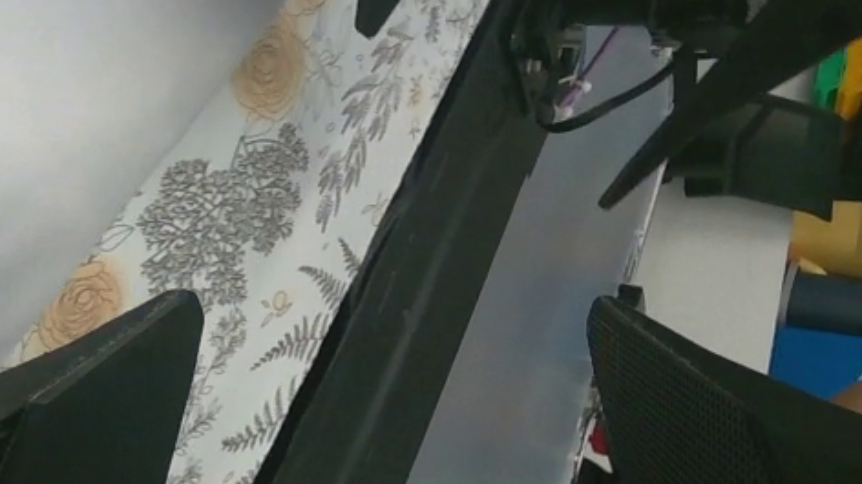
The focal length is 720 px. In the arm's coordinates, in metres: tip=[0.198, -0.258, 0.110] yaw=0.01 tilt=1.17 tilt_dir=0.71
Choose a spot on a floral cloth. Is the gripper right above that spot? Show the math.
Floral cloth: pixel (256, 216)
Where the gripper would land: (80, 245)
Error right in the image ≈ 0.073 m
Error up in the image ≈ -0.007 m, after correcting for the viewing angle (in raw pixels, the point is above the landing spot)
Image right, in the arm's axes = (cos(yaw), sin(yaw)) = (cos(0.01), sin(0.01)) = (1.000, 0.010)
Image up, in the arm's axes = (-sin(yaw), cos(yaw)) = (-0.010, 1.000)
Move = error right * image right + error up * image up = 0.073 * (1.000, 0.010) + (-0.007) * (-0.010, 1.000) = (0.073, -0.006) m
New position = tip + move = (0.198, -0.258) + (0.073, -0.006) = (0.271, -0.264) m
Distance to move = sqrt(0.073^2 + (-0.006)^2) = 0.073 m
Lined up (within 0.02 m)? 0.073 >= 0.02, so no
